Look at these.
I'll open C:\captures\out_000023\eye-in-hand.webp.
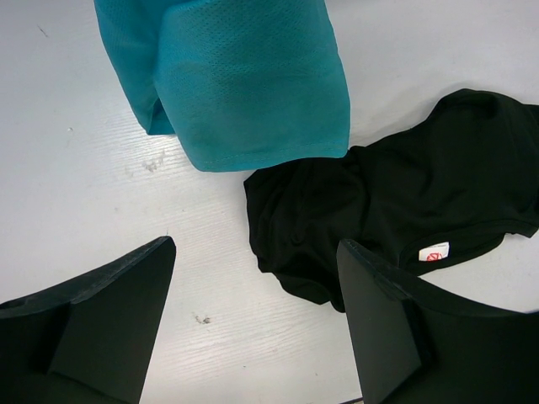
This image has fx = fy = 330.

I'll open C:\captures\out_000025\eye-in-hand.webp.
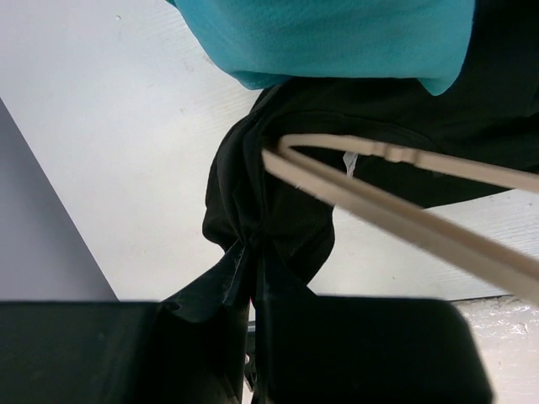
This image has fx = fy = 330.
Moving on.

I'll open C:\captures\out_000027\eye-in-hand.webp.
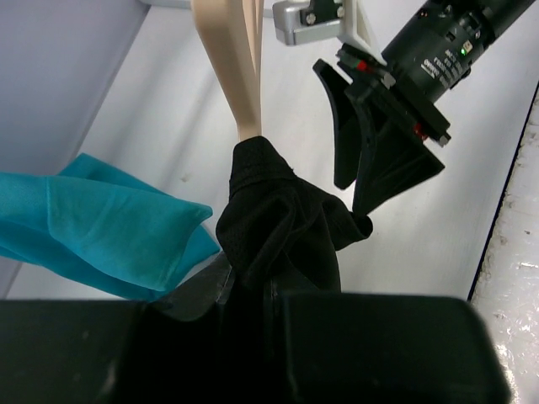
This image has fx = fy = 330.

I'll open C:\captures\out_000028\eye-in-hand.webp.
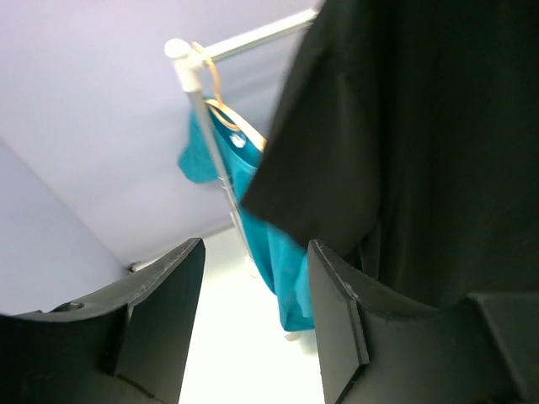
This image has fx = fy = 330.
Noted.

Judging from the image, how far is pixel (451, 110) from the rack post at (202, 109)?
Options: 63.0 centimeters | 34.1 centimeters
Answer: 34.1 centimeters
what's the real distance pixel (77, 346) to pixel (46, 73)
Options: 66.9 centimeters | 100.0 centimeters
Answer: 66.9 centimeters
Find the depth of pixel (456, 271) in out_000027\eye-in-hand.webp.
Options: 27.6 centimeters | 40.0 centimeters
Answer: 40.0 centimeters
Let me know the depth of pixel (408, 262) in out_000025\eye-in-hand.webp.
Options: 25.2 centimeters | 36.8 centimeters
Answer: 36.8 centimeters
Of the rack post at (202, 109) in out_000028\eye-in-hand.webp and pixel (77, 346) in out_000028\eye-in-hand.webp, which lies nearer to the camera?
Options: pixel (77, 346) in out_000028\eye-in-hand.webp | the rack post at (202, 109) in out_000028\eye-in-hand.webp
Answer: pixel (77, 346) in out_000028\eye-in-hand.webp
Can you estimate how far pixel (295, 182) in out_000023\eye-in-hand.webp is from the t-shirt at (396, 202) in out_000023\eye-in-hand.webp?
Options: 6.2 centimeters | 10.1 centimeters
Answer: 10.1 centimeters
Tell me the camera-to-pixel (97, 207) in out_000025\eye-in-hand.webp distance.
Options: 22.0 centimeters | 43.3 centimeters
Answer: 43.3 centimeters
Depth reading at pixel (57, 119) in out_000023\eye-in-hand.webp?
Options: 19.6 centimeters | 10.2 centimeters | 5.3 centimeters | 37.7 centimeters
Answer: 37.7 centimeters
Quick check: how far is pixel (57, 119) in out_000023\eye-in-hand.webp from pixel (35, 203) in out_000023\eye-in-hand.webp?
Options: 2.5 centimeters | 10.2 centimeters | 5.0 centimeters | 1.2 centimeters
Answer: 10.2 centimeters
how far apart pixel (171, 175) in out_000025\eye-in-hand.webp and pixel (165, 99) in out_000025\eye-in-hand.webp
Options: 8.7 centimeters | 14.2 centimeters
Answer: 8.7 centimeters
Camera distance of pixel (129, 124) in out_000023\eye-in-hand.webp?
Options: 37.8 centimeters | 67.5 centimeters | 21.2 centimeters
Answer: 37.8 centimeters
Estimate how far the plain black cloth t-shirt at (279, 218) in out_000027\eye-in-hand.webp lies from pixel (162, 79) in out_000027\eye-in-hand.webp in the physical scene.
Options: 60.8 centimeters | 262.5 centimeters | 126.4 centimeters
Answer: 60.8 centimeters
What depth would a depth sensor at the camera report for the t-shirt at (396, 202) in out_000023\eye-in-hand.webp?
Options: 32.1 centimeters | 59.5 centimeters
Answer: 32.1 centimeters
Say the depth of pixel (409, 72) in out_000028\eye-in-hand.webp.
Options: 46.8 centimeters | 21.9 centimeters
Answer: 21.9 centimeters
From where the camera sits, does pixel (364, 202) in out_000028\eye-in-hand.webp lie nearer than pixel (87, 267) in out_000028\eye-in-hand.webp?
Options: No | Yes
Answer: Yes
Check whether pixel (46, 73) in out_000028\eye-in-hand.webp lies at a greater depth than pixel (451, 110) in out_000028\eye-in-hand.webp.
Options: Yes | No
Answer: Yes
